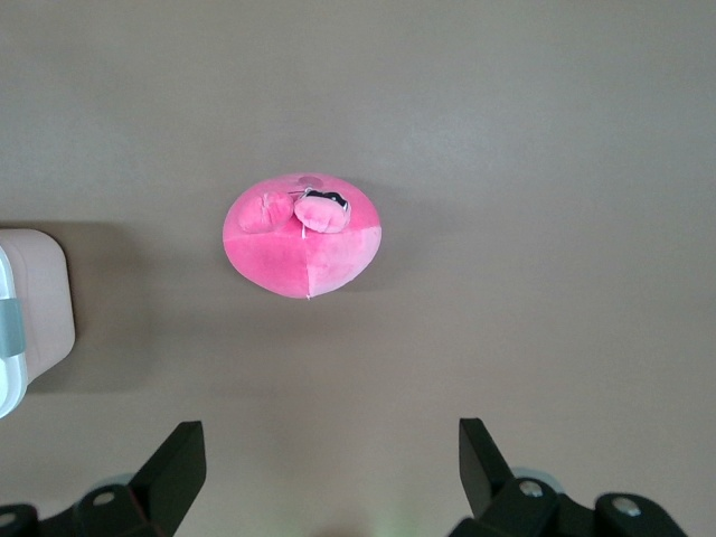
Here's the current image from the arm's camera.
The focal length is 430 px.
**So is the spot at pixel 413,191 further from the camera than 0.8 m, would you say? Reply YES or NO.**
NO.

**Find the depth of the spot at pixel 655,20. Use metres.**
0.546 m.

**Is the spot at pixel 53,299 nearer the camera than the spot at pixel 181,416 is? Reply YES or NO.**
YES.

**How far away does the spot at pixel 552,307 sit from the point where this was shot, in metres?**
0.616 m.

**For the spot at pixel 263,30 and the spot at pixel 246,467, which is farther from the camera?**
The spot at pixel 246,467.

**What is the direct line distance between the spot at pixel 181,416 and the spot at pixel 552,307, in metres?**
0.574 m.

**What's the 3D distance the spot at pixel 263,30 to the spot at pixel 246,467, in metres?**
0.629 m.

